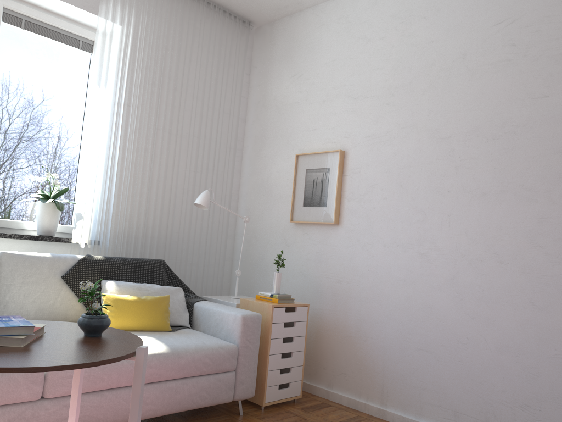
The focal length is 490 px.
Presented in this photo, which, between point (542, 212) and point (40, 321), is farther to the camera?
point (542, 212)

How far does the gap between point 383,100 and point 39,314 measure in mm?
2480

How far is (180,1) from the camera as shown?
366 centimetres

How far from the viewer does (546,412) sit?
2401 mm

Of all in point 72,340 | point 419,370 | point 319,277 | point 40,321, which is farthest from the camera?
point 319,277

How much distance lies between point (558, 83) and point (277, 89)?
212 centimetres

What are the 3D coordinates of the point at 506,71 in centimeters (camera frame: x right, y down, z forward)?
(126, -82, 272)

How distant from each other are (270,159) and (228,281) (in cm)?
109

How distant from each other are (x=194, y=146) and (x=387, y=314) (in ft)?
6.30

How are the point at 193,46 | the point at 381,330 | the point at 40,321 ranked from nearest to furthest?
the point at 40,321 → the point at 381,330 → the point at 193,46

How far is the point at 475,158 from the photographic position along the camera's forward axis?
9.15 ft

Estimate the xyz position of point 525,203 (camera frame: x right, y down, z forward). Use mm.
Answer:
(1293, -87, 2573)

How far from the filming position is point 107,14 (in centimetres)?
326

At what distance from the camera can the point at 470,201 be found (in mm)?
2779

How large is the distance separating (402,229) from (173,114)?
6.20ft

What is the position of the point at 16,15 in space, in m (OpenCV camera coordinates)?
(-1.71, -1.32, 3.16)

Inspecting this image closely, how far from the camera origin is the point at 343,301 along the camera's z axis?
332 centimetres

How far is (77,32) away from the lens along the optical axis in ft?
11.2

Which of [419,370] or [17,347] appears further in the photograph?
[419,370]

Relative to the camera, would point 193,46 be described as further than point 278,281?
Yes

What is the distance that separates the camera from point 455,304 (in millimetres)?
2777

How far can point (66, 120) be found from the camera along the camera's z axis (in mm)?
3411

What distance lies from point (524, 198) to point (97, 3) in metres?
2.96
